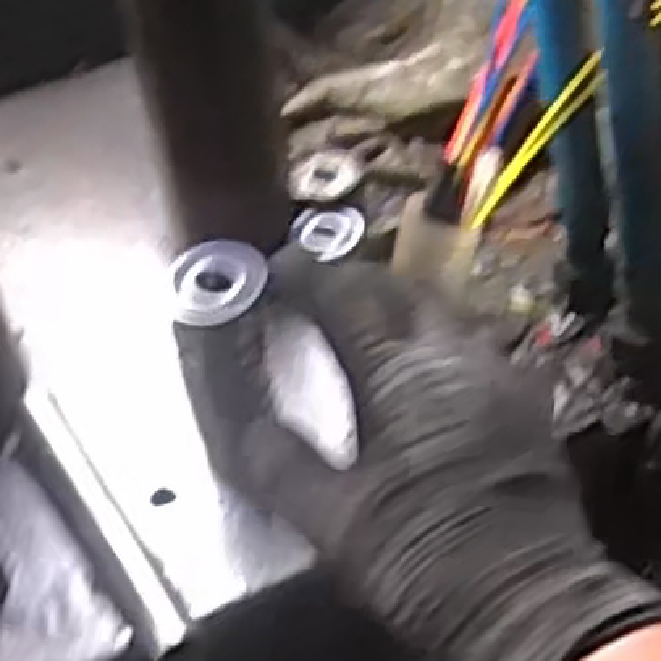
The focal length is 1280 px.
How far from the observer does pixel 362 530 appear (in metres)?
0.42

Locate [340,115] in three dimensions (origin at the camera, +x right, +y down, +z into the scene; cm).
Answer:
(0.6, -13.8, 82.0)

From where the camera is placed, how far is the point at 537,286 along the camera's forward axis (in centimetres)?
74.6

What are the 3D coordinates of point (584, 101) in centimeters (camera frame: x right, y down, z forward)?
(12.6, -11.4, 63.2)

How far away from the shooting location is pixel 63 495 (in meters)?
0.54

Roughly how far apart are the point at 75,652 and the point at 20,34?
1.530 ft

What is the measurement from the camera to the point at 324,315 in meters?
0.44

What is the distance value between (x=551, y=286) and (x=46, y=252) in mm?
287

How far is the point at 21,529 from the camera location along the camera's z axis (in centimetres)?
55.6

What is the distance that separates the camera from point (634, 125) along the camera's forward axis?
59.6cm

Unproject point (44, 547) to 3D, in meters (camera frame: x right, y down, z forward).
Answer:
(-0.123, 0.093, 0.548)

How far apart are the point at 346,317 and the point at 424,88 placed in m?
0.40

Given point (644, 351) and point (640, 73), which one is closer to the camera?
point (640, 73)

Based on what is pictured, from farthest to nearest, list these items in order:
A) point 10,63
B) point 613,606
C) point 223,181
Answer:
point 10,63 > point 223,181 > point 613,606

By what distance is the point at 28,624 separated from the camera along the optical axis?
0.52 metres

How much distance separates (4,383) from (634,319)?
1.052 ft

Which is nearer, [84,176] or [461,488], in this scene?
[461,488]

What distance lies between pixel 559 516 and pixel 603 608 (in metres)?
0.05

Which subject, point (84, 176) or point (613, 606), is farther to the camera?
point (84, 176)

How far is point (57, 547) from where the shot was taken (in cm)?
54.5

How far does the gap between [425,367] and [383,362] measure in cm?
1.5

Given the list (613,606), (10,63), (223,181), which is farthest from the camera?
(10,63)

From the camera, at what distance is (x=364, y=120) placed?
2.674 ft
